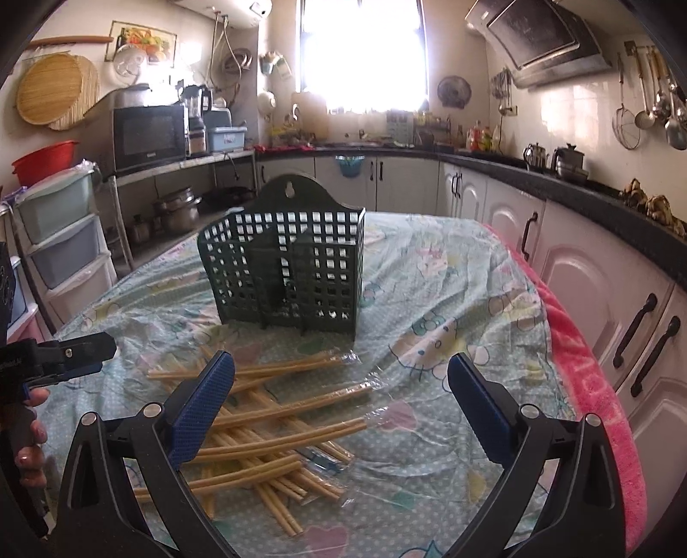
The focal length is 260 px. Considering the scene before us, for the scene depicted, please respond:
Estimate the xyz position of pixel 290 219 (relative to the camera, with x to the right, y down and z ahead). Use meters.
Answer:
(-0.061, -0.076, 0.307)

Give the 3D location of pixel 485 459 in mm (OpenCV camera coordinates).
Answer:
(108, 133, 143)

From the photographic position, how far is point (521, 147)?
1264mm

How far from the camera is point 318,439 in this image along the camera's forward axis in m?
0.158

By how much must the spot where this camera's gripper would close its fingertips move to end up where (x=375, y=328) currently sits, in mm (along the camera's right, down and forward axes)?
(37, 15, 164)

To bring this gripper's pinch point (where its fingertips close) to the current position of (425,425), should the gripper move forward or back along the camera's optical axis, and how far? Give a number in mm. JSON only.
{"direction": "forward", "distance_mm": 53}

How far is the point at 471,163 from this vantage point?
2.930 ft

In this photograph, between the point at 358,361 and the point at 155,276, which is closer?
the point at 358,361

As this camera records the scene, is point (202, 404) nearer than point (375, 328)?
Yes

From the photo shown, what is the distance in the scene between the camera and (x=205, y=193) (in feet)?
5.249

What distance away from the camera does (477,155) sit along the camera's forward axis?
1019mm

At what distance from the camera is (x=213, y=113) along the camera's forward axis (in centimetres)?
133.5

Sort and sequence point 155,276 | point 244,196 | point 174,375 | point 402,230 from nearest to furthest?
1. point 174,375
2. point 155,276
3. point 402,230
4. point 244,196

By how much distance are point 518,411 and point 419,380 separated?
171 mm

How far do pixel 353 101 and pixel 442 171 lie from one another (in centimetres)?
110.6

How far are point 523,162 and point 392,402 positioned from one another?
1.343 meters

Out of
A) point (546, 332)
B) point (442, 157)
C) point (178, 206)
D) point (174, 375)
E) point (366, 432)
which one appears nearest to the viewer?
point (366, 432)

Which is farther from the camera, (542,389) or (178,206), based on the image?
(178,206)

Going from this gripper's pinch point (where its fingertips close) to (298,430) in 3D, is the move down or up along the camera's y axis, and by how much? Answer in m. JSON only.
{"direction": "down", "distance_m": 0.079}

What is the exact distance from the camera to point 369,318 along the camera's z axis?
0.310 metres

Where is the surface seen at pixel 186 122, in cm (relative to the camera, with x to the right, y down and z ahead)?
(-72.9, -75.1, 91.2)

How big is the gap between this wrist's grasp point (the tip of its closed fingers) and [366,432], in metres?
0.097

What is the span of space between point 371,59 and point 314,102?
0.674 m

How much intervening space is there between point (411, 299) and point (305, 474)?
252mm

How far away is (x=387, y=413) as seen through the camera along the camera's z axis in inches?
7.70

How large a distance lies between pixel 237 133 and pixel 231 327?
165.2 cm

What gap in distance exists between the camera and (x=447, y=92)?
1.635 metres
